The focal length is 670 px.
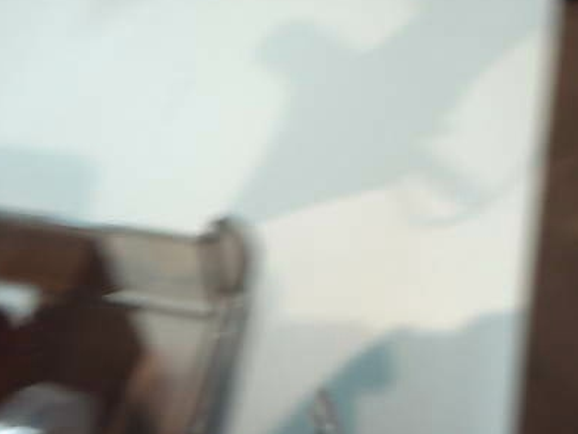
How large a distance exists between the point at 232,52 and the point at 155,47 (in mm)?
52

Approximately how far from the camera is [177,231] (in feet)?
1.195

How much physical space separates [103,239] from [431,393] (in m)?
0.160

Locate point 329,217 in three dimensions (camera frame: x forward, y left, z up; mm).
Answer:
(364, -22, 0)

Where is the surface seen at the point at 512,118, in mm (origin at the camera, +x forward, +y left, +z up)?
(397, -135, 59)

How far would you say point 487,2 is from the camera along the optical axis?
1.512 ft

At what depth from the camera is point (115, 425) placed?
30.3 cm

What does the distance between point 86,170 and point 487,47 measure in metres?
0.265

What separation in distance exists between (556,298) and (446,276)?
848mm

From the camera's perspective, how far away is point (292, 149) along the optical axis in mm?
393

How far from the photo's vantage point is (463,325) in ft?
1.058

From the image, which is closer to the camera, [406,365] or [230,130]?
[406,365]

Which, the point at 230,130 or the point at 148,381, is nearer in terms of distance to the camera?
the point at 148,381

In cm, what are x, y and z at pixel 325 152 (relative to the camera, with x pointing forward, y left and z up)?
(39.0, -2.1, 3.8)

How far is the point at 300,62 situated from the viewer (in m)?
0.436

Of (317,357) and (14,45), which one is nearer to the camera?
(317,357)

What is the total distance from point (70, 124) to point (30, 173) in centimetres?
4.1

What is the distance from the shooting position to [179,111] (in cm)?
41.6

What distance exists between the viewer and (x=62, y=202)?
0.379 meters

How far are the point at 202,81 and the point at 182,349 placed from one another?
184mm

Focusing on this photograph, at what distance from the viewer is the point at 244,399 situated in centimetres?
30.8
